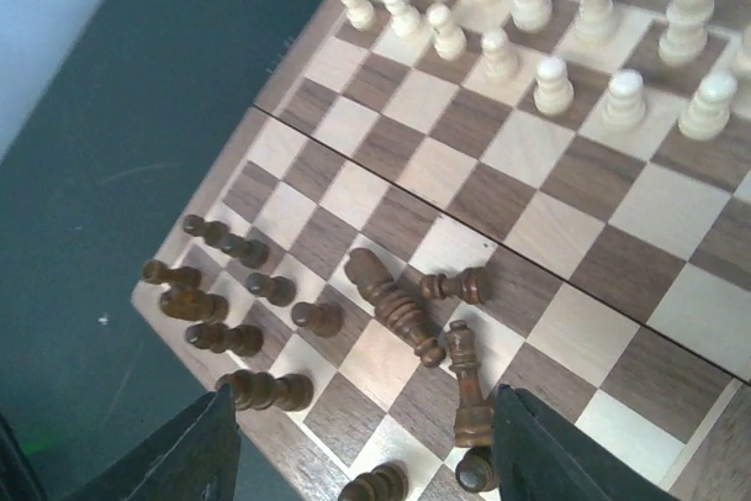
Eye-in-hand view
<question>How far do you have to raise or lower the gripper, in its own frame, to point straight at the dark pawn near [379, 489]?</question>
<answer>3.4 inches down</answer>
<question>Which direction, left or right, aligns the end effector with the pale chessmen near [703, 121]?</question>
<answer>right</answer>
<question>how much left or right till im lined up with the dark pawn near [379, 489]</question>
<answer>0.3 inches to the right</answer>
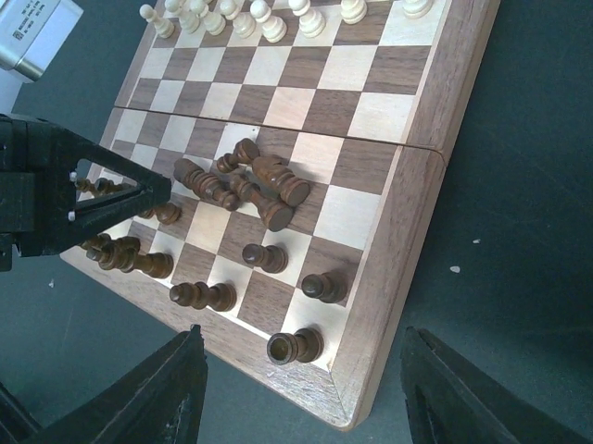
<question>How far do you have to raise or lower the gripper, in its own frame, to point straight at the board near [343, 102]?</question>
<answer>1.7 inches up</answer>
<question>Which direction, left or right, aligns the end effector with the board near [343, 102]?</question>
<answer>right</answer>
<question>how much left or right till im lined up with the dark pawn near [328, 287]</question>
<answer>0.5 inches to the right</answer>
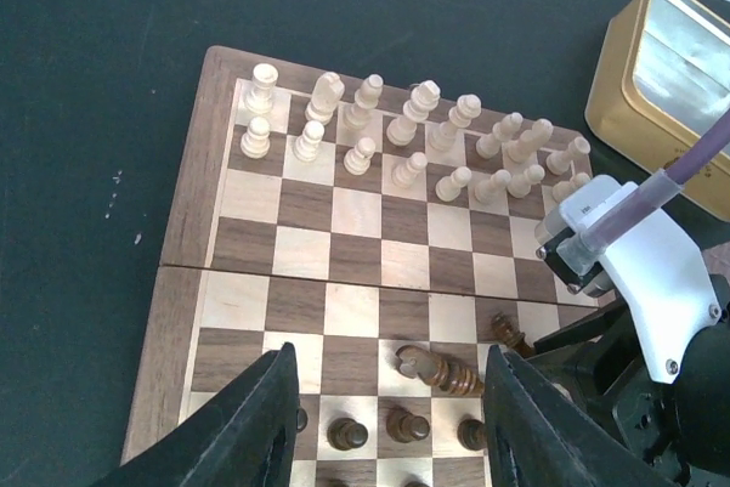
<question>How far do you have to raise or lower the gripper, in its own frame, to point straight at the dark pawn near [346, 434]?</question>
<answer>4.6 inches down</answer>
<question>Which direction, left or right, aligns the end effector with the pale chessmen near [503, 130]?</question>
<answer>right</answer>
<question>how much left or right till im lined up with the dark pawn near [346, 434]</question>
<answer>0.9 inches to the left</answer>
